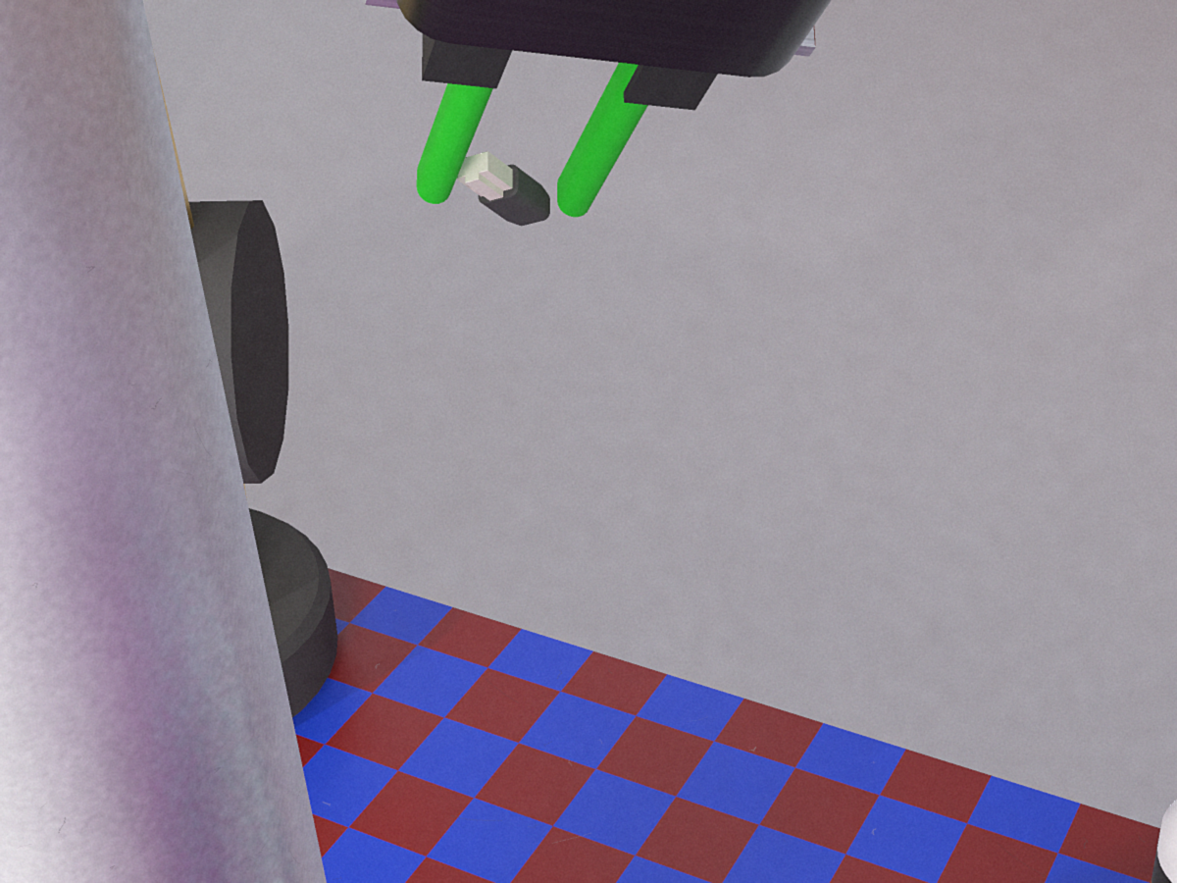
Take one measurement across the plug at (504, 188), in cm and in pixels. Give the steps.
Actual span ~ 1.6 cm
Endpoints: (490, 208), (520, 168)
Apparent span = sqrt((520 - 490)**2 + (208 - 168)**2) = 50 px
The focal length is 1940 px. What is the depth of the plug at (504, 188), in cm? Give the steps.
Depth = focal length * actual span / apparent span = 1940 * 1.6 / 50 = 62.1 cm
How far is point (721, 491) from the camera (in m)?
2.083
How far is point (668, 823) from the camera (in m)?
0.672
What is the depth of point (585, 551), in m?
1.999
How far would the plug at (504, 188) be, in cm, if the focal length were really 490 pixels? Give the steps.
Depth = focal length * actual span / apparent span = 490 * 1.6 / 50 = 15.7 cm
